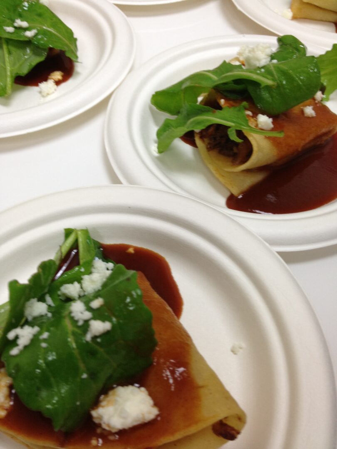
[request] How far into the scene is the green leafy garnish near (203,120), counting from the camera?
[reply] 26.5 cm.
[request] Verify: the crumbled white cheese near (125,408) has smaller depth from the camera than the shredded meat filling near (226,144).
[reply] Yes.
[request] The spot at pixel (290,297) or the spot at pixel (147,245): which one is farther away from the camera?
[reply] The spot at pixel (147,245).
[request] Work out how far the spot at pixel (268,143) is from the camera's viewpoint.
[reply] 26.9 cm.
[request] camera to the spot at pixel (108,195) distance pls
[reply] 23.4 cm.
[request] Please compute the straight-line distance between the green leafy garnish near (203,120) and the crumbled white cheese near (125,408).
[reply] 15.5 cm.
[request] dist the spot at pixel (108,195) to the shredded meat filling near (226,144)?
[reply] 8.9 cm.
